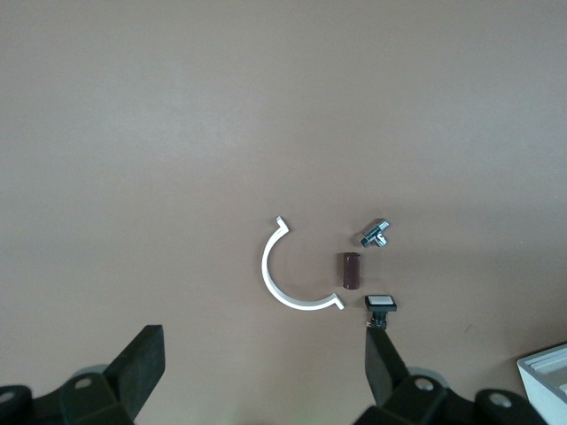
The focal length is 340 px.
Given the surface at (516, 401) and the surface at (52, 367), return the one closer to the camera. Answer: The surface at (516, 401).
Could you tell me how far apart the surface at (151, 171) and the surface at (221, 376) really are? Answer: 411 mm.
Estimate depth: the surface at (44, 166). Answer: 603 mm.
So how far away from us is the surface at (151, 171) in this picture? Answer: 601 mm.
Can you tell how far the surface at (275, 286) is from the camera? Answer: 623 mm.
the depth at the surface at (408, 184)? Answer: 598 mm.
